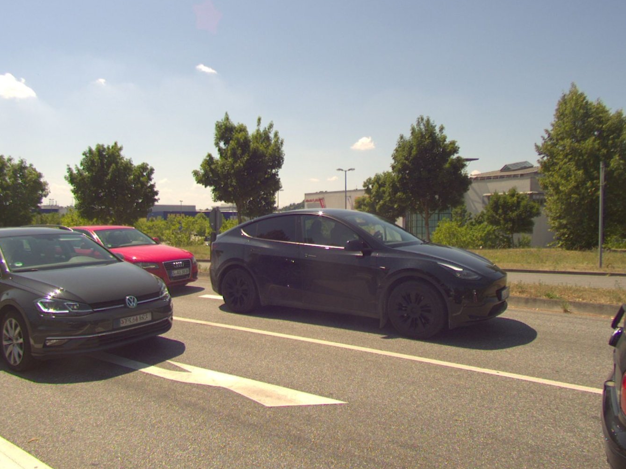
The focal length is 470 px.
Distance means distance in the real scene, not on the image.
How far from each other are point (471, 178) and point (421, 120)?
15.5 feet

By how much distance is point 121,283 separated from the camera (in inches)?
196

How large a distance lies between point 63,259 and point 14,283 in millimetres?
1730

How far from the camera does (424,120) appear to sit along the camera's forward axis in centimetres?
2958

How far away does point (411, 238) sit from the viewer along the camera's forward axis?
7.53 meters

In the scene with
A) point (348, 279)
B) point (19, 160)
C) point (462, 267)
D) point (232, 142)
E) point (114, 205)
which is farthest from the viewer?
point (19, 160)

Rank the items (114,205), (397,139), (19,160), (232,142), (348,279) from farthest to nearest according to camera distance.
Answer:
(19,160)
(114,205)
(397,139)
(232,142)
(348,279)

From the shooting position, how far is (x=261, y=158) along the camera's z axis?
2756cm

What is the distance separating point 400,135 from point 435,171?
10.6 ft

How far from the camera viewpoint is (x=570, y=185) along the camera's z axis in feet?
77.8

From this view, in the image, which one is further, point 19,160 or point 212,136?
point 19,160

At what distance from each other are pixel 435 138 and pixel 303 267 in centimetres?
2546

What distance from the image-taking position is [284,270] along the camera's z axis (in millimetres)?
6804

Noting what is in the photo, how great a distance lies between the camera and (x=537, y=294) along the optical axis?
8.16 m

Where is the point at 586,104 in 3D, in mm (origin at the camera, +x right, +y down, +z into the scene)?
(13968, -6498, 24782)

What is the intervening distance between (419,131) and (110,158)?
23.9 meters

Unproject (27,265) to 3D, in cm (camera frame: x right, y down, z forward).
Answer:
(-386, 40, 605)

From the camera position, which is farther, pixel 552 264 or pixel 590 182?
pixel 590 182

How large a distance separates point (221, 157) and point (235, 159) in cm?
100

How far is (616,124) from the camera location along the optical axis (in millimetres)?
23796

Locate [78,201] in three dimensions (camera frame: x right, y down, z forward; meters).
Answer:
(-19.74, -2.71, 37.96)

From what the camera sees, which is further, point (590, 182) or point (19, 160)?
point (19, 160)

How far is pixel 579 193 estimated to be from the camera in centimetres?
2396
